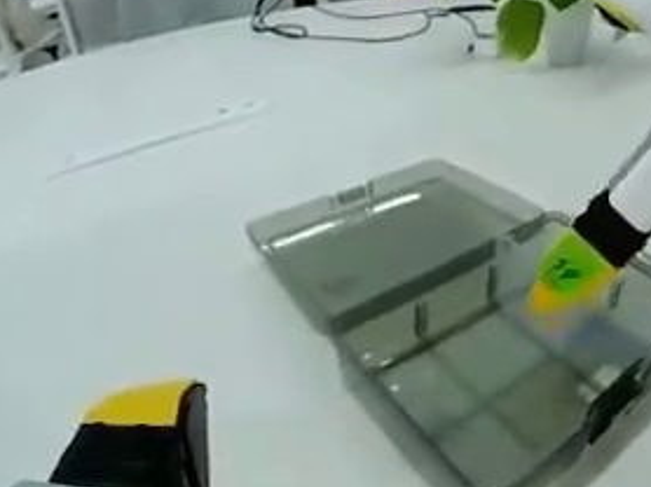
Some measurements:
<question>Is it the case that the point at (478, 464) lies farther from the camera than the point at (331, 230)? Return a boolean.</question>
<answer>false</answer>
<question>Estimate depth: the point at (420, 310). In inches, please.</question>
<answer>10.4 inches</answer>
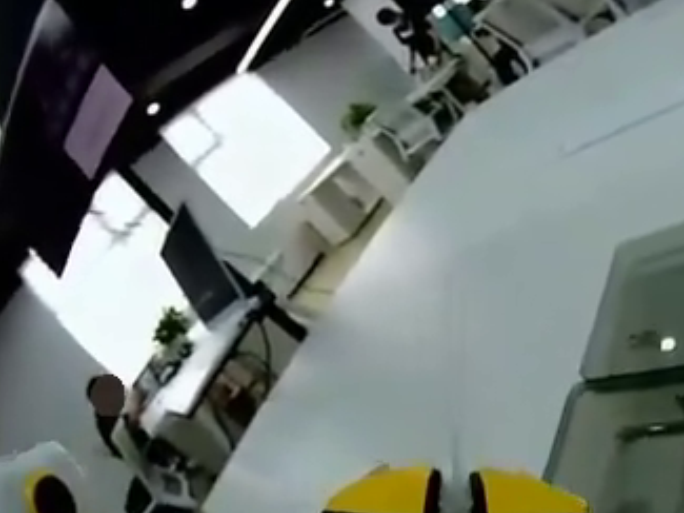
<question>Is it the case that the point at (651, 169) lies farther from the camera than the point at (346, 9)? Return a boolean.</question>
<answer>false</answer>
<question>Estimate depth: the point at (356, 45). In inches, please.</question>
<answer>241.9 inches</answer>
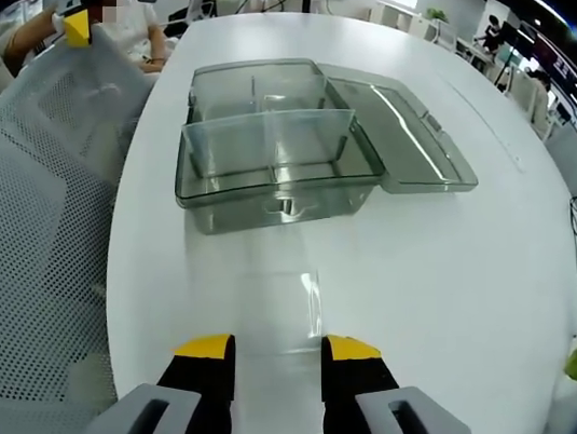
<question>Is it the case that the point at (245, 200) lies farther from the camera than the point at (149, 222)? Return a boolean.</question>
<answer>false</answer>
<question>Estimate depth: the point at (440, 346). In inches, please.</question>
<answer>4.6 inches</answer>
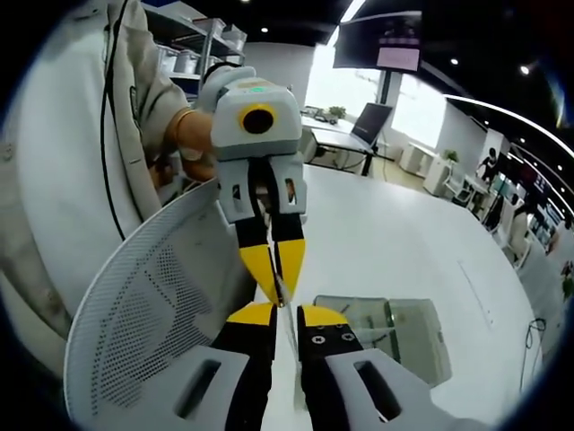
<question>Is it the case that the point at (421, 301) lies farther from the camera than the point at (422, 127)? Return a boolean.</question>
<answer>false</answer>
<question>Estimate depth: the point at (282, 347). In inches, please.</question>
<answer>8.5 inches</answer>
